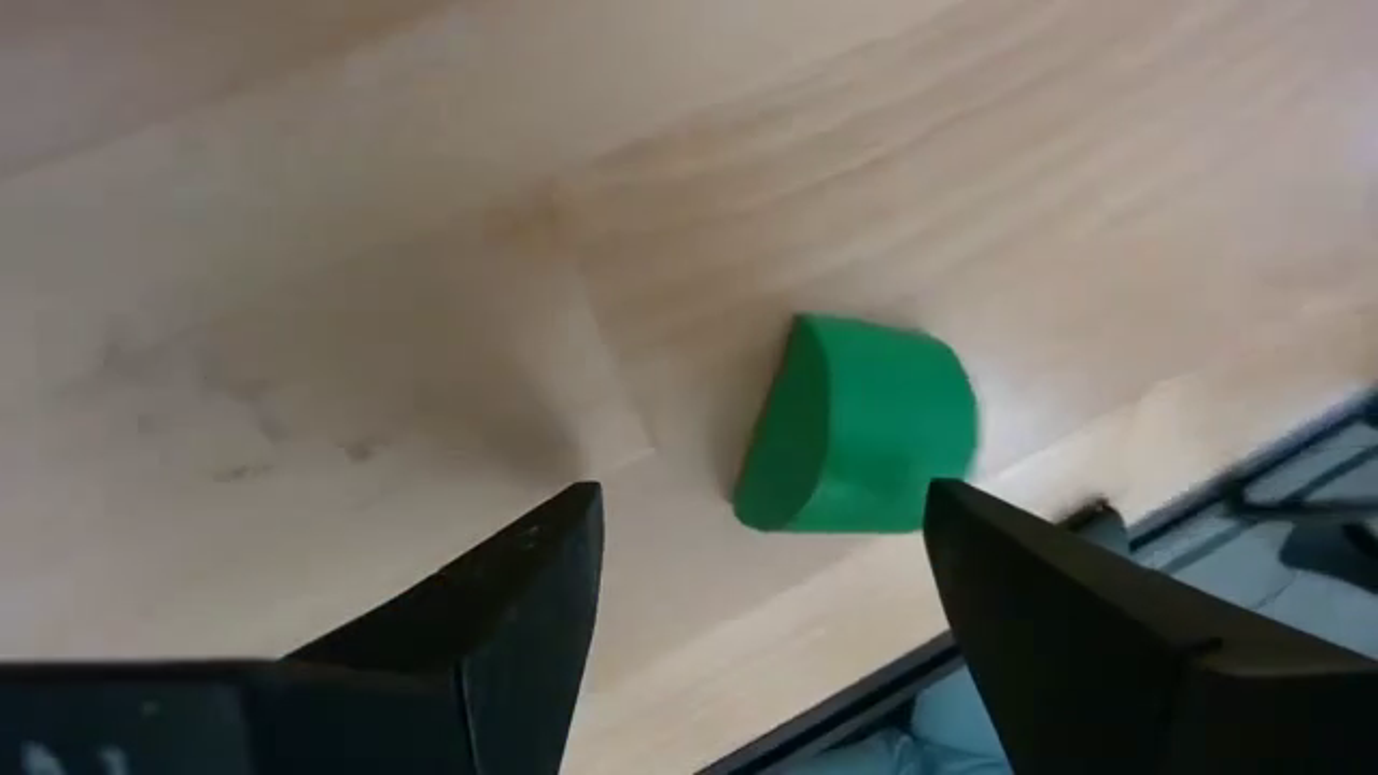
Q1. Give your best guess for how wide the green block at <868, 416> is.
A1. 3.6 centimetres or so.

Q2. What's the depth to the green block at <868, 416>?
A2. Somewhere near 10.8 centimetres.

